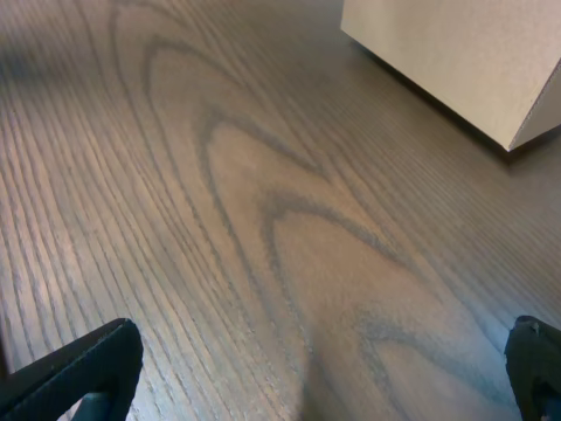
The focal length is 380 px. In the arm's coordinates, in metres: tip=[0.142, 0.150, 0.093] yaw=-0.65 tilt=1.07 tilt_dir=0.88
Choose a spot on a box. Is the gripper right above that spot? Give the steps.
Box: at (521, 60)
Spot straight below the gripper: (304, 414)
Error right in the picture ≈ 0.116 m
Error up in the picture ≈ 0.168 m
Picture right, in the arm's axes = (cos(yaw), sin(yaw)) = (cos(-0.65), sin(-0.65)) = (0.796, -0.605)
Picture up, in the arm's axes = (-sin(yaw), cos(yaw)) = (0.605, 0.796)
Move = error right × picture right + error up × picture up = 0.116 × (0.796, -0.605) + 0.168 × (0.605, 0.796) = (0.194, 0.064) m
Target = tip + move = (0.142, 0.150) + (0.194, 0.064) = (0.336, 0.214) m
Distance to move = √(0.194² + 0.064²) = 0.204 m
Lined up (within 0.02 m)? 0.204 ≥ 0.02, so no
